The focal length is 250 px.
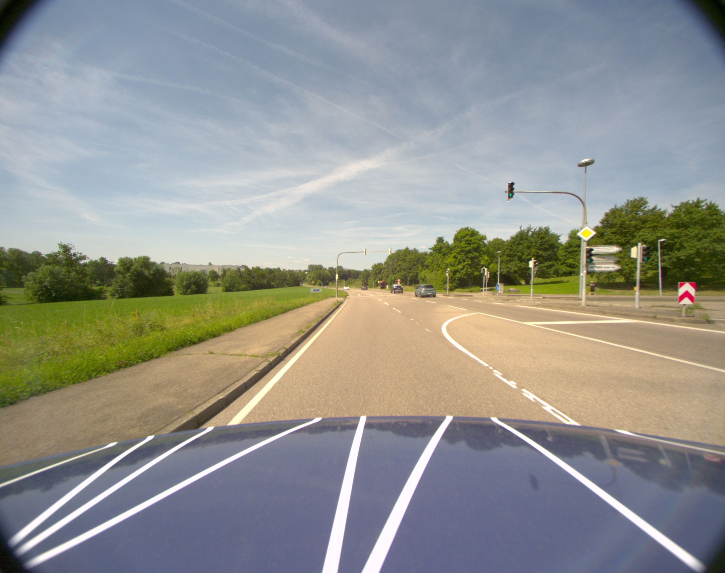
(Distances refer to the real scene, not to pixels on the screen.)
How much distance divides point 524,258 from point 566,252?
1671 cm

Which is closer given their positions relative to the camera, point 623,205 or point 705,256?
point 705,256

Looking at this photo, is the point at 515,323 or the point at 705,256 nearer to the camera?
the point at 515,323

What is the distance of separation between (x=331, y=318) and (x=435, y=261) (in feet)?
160

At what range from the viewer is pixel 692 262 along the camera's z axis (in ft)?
97.1

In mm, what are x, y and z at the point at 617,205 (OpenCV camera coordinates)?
(37346, -12334, 37544)

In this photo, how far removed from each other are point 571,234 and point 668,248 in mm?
32170

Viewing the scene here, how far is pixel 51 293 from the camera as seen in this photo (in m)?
56.1

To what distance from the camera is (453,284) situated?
51.6 metres

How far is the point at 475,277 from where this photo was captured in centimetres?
4710

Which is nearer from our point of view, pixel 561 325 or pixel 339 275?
pixel 561 325

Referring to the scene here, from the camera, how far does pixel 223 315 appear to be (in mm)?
11364

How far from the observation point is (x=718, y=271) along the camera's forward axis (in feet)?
95.7

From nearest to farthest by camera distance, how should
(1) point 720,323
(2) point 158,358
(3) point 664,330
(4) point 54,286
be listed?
(2) point 158,358 < (3) point 664,330 < (1) point 720,323 < (4) point 54,286

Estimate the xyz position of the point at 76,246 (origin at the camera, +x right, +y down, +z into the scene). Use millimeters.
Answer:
(-71019, -10469, 62823)

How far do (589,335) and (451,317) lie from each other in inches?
207

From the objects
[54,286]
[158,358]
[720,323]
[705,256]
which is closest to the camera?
[158,358]

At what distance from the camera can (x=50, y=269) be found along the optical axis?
56365 mm

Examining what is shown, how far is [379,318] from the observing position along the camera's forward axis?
12543 mm

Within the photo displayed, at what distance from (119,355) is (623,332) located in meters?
13.2

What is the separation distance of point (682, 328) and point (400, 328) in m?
8.91

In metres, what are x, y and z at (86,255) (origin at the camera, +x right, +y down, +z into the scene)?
(-69.24, -8.43, 63.60)

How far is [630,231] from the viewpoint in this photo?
3479cm
